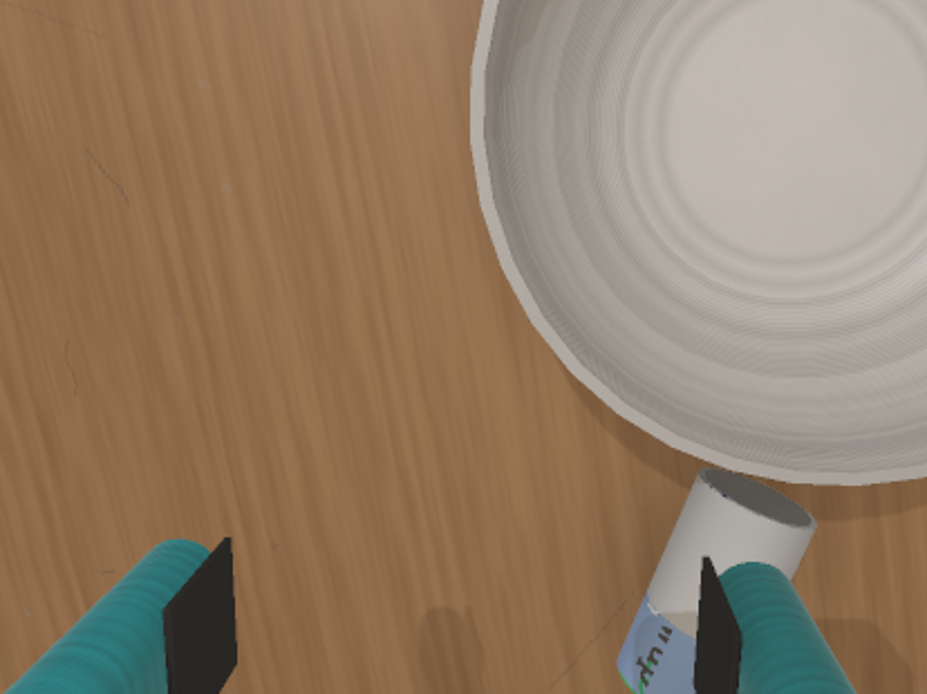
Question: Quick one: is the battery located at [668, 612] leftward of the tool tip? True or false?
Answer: false

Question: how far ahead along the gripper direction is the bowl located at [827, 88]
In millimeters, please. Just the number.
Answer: 117

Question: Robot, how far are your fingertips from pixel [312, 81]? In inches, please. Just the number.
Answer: 6.2

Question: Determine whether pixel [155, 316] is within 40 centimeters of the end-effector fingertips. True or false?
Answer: true

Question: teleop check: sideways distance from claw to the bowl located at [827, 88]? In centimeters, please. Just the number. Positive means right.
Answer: 8.5

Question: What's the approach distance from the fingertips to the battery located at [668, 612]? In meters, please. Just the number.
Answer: 0.091

